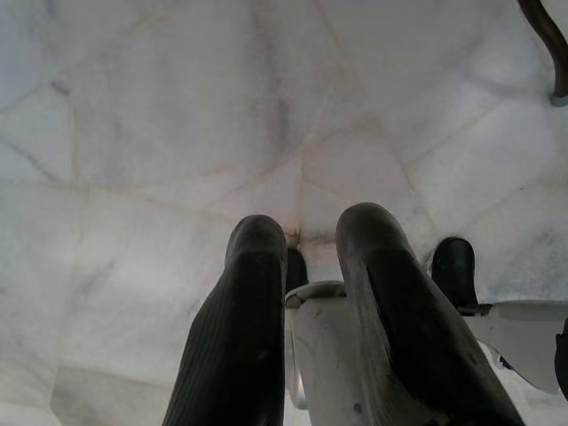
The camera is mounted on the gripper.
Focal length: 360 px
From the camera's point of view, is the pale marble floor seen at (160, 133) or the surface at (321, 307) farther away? The pale marble floor seen at (160, 133).
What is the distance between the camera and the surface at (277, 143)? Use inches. 24.5 inches.
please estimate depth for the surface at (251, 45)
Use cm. 60.7 centimetres.
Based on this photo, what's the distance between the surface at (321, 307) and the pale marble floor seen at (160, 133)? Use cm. 50.3 centimetres.
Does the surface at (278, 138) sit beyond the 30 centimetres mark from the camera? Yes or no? Yes.
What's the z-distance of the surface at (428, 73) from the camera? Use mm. 616 millimetres.
